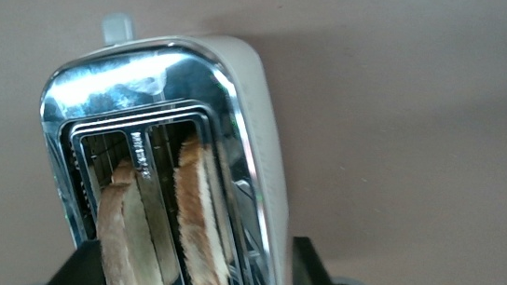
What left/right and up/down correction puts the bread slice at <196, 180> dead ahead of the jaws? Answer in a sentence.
For a straight-on approach to the bread slice at <196, 180>, shift the end effector 0.5cm left and 1.5cm up.
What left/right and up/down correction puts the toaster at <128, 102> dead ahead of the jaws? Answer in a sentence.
For a straight-on approach to the toaster at <128, 102>, shift the end effector 5.1cm left and 6.3cm up.
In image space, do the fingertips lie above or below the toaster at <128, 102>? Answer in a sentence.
The fingertips appear below the toaster at <128, 102> in the camera image.
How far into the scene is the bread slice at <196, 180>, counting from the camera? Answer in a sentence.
The range from the camera to the bread slice at <196, 180> is 22.8cm.
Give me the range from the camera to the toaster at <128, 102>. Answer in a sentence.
The z-distance from the camera to the toaster at <128, 102> is 23.9cm.
